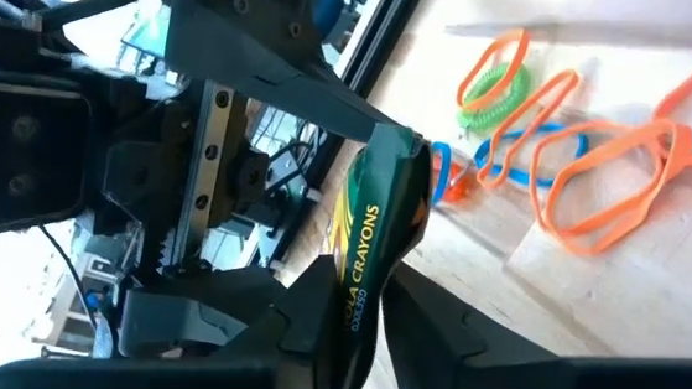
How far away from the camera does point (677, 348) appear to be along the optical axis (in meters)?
0.15

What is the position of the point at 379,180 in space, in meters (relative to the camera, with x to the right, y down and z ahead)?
(0.007, -0.003, 0.083)

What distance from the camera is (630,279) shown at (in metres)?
0.17

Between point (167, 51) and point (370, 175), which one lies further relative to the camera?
point (167, 51)

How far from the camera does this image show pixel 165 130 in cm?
14.2

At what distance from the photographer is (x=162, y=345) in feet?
0.47

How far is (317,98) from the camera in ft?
0.36

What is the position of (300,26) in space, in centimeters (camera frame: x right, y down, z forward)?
(-1.7, -6.1, 14.6)

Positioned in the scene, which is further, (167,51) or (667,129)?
(667,129)

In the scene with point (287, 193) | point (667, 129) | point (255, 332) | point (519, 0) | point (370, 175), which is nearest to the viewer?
point (255, 332)

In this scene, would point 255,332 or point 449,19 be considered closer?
point 255,332

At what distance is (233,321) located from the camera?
0.420 ft

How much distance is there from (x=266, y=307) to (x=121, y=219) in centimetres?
6.7

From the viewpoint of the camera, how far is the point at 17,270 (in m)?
2.99

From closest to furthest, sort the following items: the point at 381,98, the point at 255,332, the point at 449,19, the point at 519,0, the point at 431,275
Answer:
the point at 255,332 → the point at 431,275 → the point at 519,0 → the point at 449,19 → the point at 381,98

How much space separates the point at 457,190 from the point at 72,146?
22.1 cm

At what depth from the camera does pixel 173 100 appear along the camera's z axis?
146 mm

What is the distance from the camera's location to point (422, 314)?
0.07 metres

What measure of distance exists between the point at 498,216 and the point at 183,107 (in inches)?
7.25

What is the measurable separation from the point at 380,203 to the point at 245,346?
3.8 cm

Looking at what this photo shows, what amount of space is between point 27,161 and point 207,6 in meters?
0.07

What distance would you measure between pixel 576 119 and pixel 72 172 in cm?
23.7

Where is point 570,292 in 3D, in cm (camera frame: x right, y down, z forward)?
(10.4, 4.6, 18.7)
